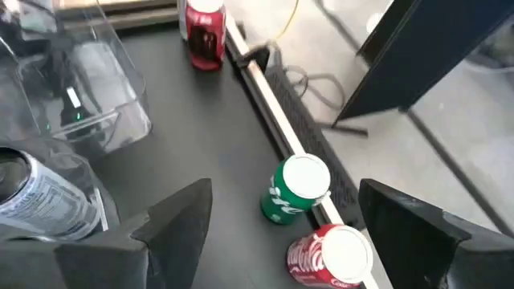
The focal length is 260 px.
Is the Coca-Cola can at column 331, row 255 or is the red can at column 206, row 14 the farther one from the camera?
the red can

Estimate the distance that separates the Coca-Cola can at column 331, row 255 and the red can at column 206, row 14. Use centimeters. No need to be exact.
37 cm

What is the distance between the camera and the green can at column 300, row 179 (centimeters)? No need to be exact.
28 cm

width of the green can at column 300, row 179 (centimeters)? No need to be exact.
6 cm

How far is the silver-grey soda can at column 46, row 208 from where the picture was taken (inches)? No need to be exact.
9 in

